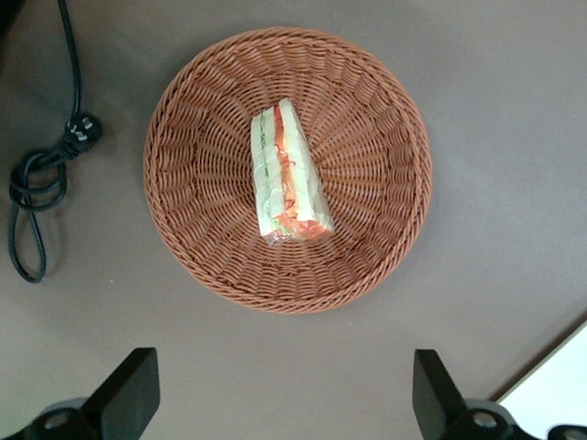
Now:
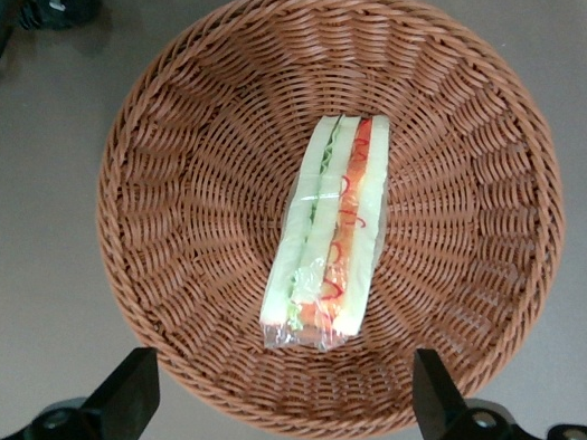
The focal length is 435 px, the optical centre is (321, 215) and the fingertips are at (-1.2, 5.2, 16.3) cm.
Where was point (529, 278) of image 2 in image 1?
[415, 182]
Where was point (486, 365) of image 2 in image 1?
[400, 245]
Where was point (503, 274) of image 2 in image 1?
[404, 188]
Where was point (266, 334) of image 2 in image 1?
[267, 240]
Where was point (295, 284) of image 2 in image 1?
[269, 209]
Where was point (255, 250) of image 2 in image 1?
[245, 204]
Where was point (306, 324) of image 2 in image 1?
[285, 226]
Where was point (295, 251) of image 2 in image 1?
[264, 194]
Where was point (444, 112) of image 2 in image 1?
[350, 91]
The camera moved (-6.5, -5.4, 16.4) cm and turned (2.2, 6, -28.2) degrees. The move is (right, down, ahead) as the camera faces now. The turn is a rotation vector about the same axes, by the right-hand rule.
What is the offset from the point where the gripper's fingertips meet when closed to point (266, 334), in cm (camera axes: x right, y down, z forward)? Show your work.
Same point in image 1: (267, 240)
Lens distortion: small
With the camera's turn undone = (267, 240) rotated by (-2.2, -6, 28.2) degrees = (212, 217)
Parallax in y = 217 − 334 = -117 px
Pixels from centre = 217 − 215 = 2 px
Depth = (focal length × move down − pixels from centre × move ahead) ÷ parallax = (435 × (-5.4) − 2 × 16.4) ÷ (-117) = (-2349 − 32.8) ÷ (-117) = -2381.8 ÷ (-117) = 20.4 cm
Right of the camera = (x − centre x) × depth ÷ focal length = (266 − 321) × 20.4 ÷ 435 = -2.6 cm
Down from the camera = (y − centre y) × depth ÷ focal length = (334 − 215) × 20.4 ÷ 435 = 5.6 cm
Offset = (right, down, depth) − fingertips = (-2.6, 5.6, 20.4) − (-1.2, 5.2, 16.3) = (-1.4, 0.4, 4.1) cm
If I closed now, would that point be between the fingertips? no
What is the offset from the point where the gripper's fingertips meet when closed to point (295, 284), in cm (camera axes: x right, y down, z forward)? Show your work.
Same point in image 1: (269, 209)
Lens distortion: small
With the camera's turn undone = (269, 209) rotated by (-2.2, -6, 28.2) degrees = (229, 190)
Parallax in y = 190 − 284 = -94 px
Pixels from centre = 190 − 215 = -25 px
Depth = (focal length × move down − pixels from centre × move ahead) ÷ parallax = (435 × (-5.4) − (-25) × 16.4) ÷ (-94) = (-2349 − (-410)) ÷ (-94) = -1939 ÷ (-94) = 20.6 cm
Right of the camera = (x − centre x) × depth ÷ focal length = (295 − 321) × 20.6 ÷ 435 = -1.2 cm
Down from the camera = (y − centre y) × depth ÷ focal length = (284 − 215) × 20.6 ÷ 435 = 3.3 cm
Offset = (right, down, depth) − fingertips = (-1.2, 3.3, 20.6) − (-1.2, 5.2, 16.3) = (0.0, -1.9, 4.3) cm
If I closed now, would that point be between the fingertips? no
